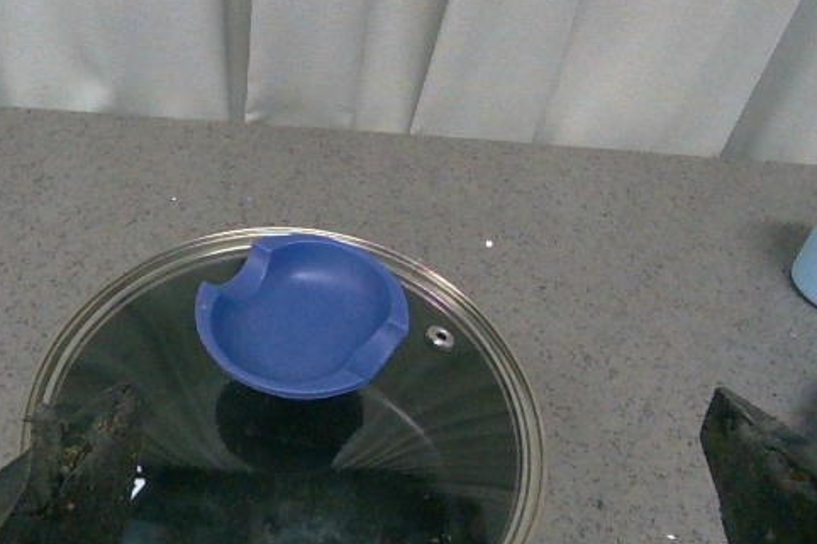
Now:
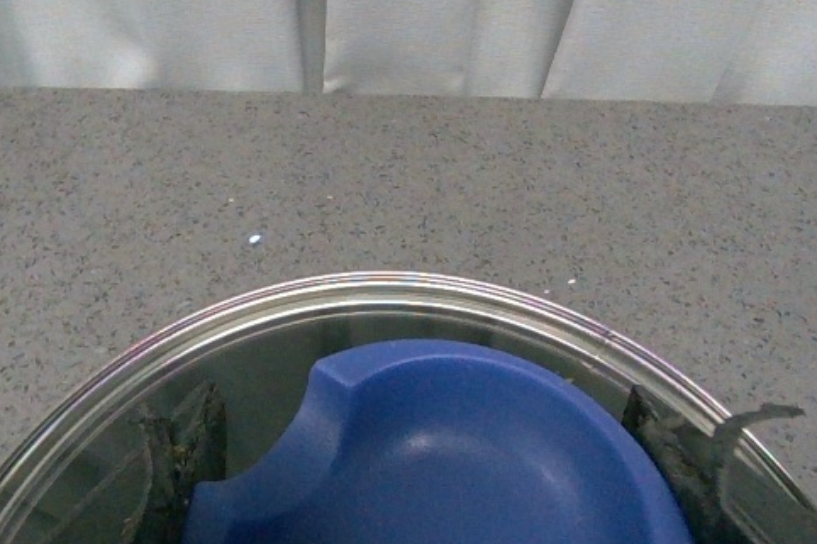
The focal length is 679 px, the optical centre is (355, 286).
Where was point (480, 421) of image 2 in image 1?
[321, 262]
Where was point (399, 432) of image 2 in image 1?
[291, 271]
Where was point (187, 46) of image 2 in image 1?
[139, 82]
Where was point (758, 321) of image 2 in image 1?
[541, 288]
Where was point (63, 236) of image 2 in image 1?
[45, 219]
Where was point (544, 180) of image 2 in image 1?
[406, 192]
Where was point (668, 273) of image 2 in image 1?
[486, 257]
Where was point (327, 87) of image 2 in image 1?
[248, 118]
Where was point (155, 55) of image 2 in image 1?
[112, 87]
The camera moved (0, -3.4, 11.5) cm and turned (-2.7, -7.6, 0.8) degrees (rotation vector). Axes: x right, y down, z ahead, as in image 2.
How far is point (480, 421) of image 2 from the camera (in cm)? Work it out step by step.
In image 1: (321, 262)
Lens distortion: small
With the camera's turn undone = (321, 262) rotated by (2.7, 7.6, -0.8) degrees = (411, 230)
Disparity in y = 230 − 421 = -191 px
Pixels from centre = 230 − 286 = -56 px
Depth = (focal length × move down − pixels from centre × move ahead) ÷ disparity = (679 × (-3.4) − (-56) × 11.5) ÷ (-191) = (-2308.6 − (-644)) ÷ (-191) = -1664.6 ÷ (-191) = 8.7 cm
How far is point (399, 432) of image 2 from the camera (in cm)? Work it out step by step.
In image 1: (291, 271)
Lens distortion: small
With the camera's turn undone = (291, 271) rotated by (2.7, 7.6, -0.8) degrees = (381, 239)
Disparity in y = 239 − 432 = -193 px
Pixels from centre = 239 − 286 = -47 px
Depth = (focal length × move down − pixels from centre × move ahead) ÷ disparity = (679 × (-3.4) − (-47) × 11.5) ÷ (-193) = (-2308.6 − (-540.5)) ÷ (-193) = -1768.1 ÷ (-193) = 9.2 cm
